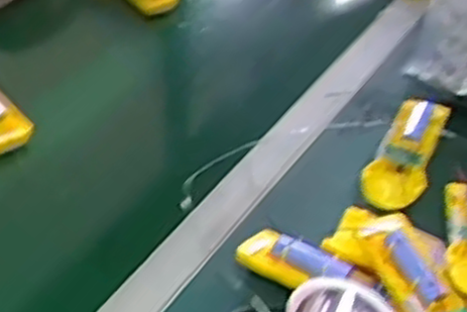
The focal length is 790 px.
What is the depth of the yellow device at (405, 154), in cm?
73.9
